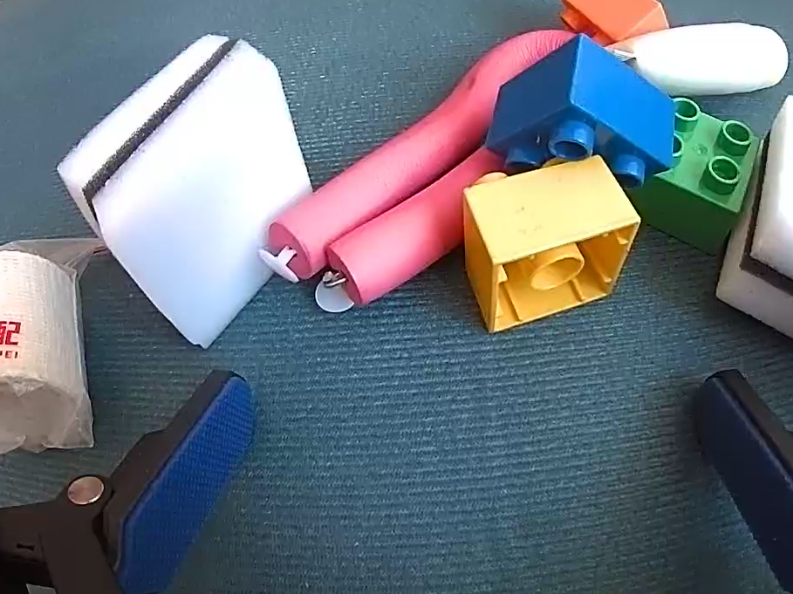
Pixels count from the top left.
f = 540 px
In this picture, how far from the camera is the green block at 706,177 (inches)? The camera is 4.8 in from the green block at 706,177.
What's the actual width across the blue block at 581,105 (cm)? About 2.5 cm, judging by the image.
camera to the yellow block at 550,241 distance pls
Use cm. 10.0 cm.
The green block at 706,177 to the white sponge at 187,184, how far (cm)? Around 11.4 cm, point to point.
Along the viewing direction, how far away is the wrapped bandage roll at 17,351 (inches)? About 3.1 in.
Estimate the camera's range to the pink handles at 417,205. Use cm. About 12.0 cm.
